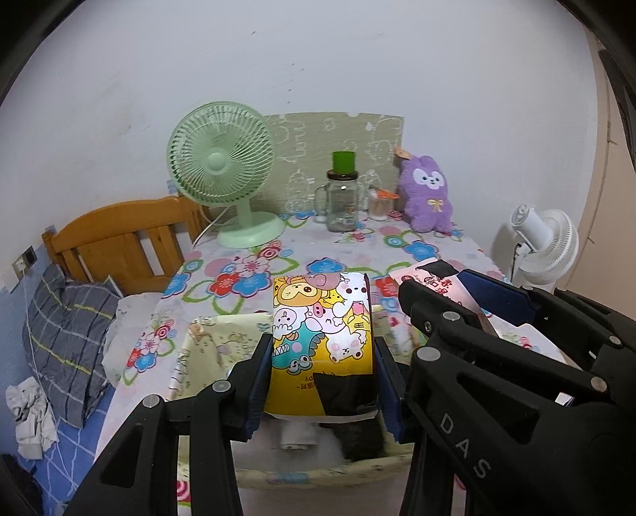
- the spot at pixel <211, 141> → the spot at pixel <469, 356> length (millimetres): 455
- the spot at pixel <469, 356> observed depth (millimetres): 65
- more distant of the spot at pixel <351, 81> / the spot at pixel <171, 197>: spot at pixel <171, 197>
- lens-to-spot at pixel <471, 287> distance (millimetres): 126
